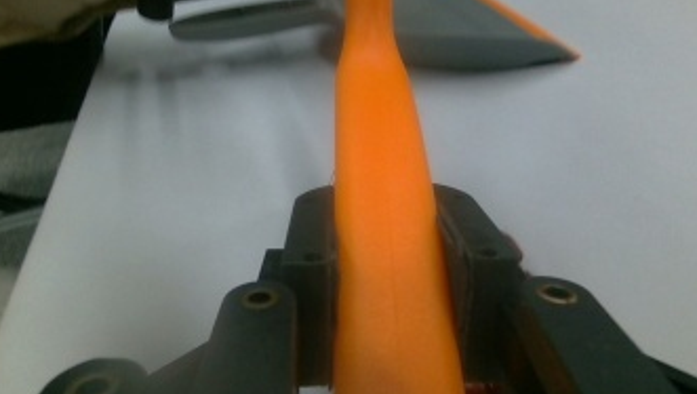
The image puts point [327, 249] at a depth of 3.2 in.
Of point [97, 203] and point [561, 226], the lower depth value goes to point [561, 226].
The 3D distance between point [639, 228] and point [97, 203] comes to 9.8 in.
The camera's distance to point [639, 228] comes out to 7.4 in.
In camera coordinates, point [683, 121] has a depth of 9.5 in.
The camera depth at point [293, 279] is 3.0 in.
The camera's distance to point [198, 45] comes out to 14.5 in.
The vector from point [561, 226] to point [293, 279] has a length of 6.0 in.
